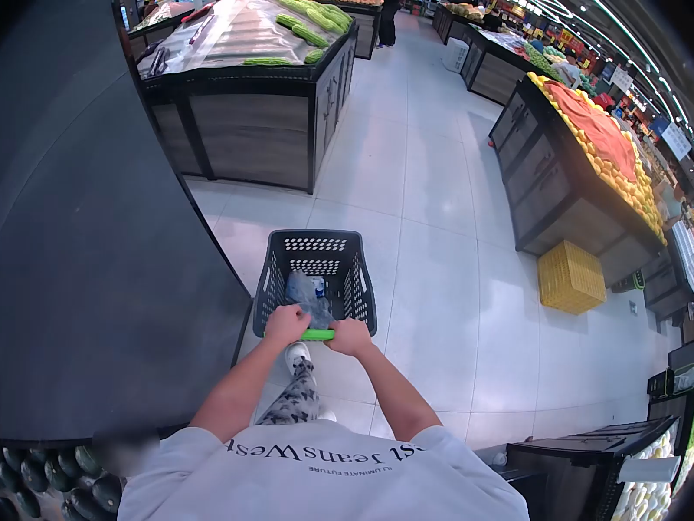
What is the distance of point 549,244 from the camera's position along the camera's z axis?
64.89 inches

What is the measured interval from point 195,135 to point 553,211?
2543mm

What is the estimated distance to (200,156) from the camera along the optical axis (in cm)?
157.7

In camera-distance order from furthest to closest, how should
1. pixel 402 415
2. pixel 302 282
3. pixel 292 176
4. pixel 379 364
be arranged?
pixel 292 176 > pixel 302 282 > pixel 379 364 > pixel 402 415

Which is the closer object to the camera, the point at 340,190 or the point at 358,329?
the point at 358,329

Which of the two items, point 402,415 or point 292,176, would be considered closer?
point 402,415

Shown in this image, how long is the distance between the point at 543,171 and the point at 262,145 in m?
2.020

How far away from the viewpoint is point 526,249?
182.3 centimetres

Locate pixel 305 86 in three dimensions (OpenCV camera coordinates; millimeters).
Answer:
(-192, -851, 1087)

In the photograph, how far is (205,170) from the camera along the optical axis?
1702 millimetres

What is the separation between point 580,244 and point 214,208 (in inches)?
110.92

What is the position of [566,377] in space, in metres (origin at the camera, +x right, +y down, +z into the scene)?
(1.824, 0.914, 1.464)

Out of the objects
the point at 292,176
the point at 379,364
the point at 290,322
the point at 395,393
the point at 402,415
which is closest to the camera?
the point at 402,415

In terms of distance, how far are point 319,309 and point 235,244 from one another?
0.820 m

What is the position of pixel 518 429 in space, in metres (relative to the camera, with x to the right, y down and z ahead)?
(1.189, 1.122, 1.262)

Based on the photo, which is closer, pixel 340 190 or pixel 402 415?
pixel 402 415

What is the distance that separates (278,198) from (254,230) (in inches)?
10.68

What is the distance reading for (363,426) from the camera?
1061 mm

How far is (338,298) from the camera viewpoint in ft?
4.574

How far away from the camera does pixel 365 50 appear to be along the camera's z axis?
9.997 ft

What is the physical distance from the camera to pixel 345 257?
1257 mm

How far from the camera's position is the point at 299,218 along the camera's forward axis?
5.661ft

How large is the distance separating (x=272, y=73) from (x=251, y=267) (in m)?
1.206
